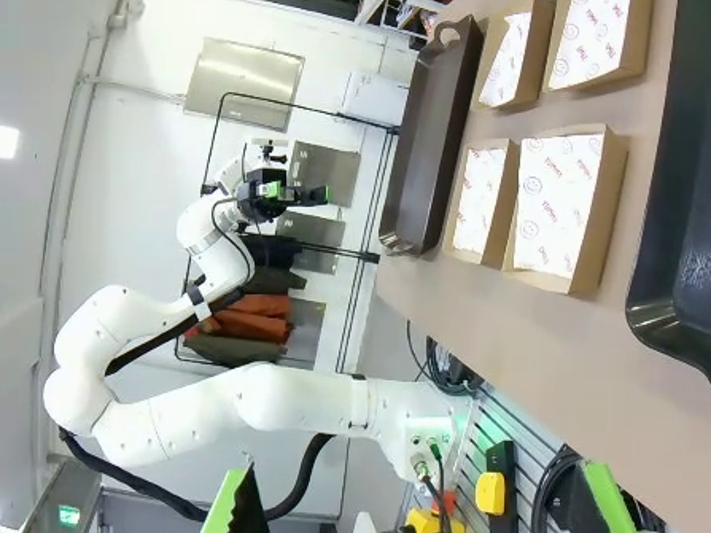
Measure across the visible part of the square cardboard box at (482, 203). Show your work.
Actual span ≈ 15.0 cm
Endpoints: (471, 263), (495, 141)
Span in the image = √((495 − 471)² + (263 − 141)²) = 124 px
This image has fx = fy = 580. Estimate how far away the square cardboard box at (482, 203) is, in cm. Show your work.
Depth = focal length × actual span ÷ span in the image = 580 × 15.0 ÷ 124 = 70.2 cm
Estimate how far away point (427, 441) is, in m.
1.00
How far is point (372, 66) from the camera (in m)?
4.38
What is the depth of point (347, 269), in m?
4.54
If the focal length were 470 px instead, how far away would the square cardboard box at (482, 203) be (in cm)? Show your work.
Depth = focal length × actual span ÷ span in the image = 470 × 15.0 ÷ 124 = 56.9 cm
